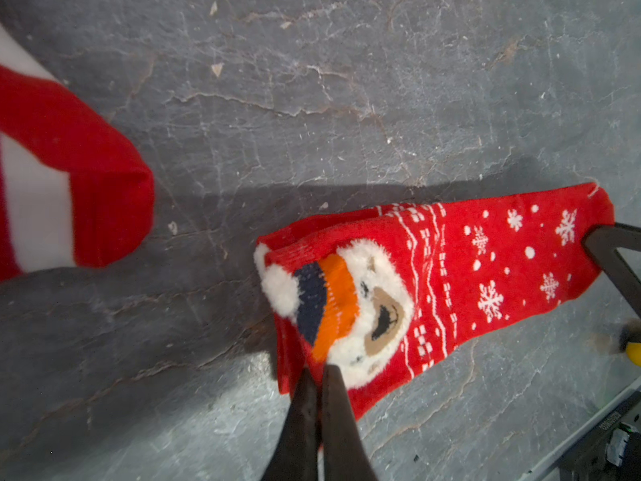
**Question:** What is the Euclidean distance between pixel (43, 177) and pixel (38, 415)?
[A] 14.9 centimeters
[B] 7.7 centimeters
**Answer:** [B]

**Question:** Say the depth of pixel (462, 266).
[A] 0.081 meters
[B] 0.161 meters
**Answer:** [B]

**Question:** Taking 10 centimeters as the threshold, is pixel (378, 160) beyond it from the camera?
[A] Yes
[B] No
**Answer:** [A]

